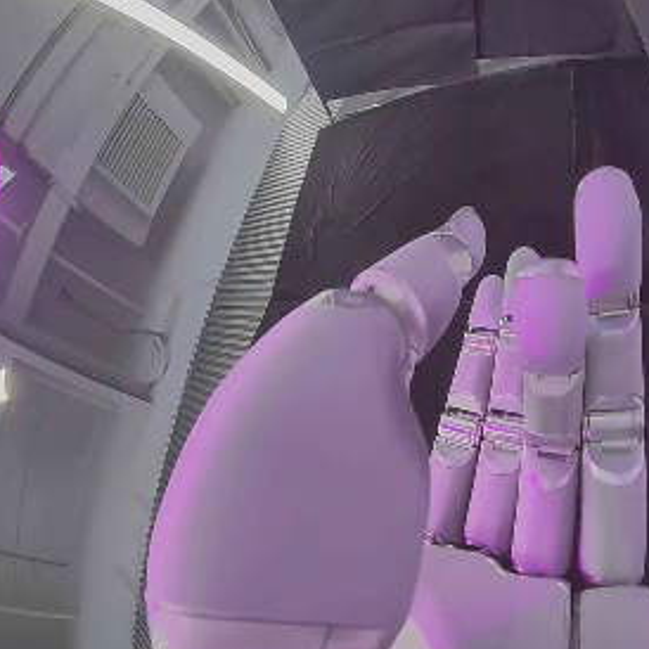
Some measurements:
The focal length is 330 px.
the spot at pixel [178, 396] compared to the spot at pixel [252, 105], nearer ... the spot at pixel [178, 396]
camera distance the spot at pixel [432, 131] minus the spot at pixel [555, 216] ... 0.4 m
spatial distance the spot at pixel [432, 131] to the spot at pixel [204, 368] ... 1.4 m
the spot at pixel [204, 368] distance from viewpoint ... 1.7 m
the spot at pixel [150, 188] z distance from camera ... 1.9 m
